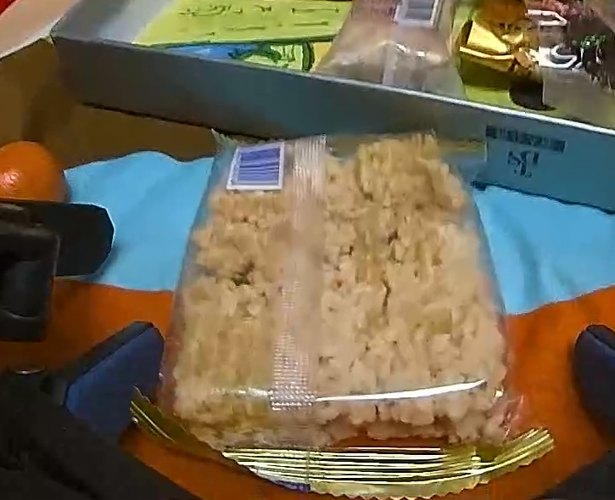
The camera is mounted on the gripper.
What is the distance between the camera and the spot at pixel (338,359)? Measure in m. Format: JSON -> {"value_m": 0.129}
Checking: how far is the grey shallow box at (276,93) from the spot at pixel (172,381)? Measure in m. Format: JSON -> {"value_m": 0.106}
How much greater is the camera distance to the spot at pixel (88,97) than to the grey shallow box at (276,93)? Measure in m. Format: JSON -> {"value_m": 0.038}
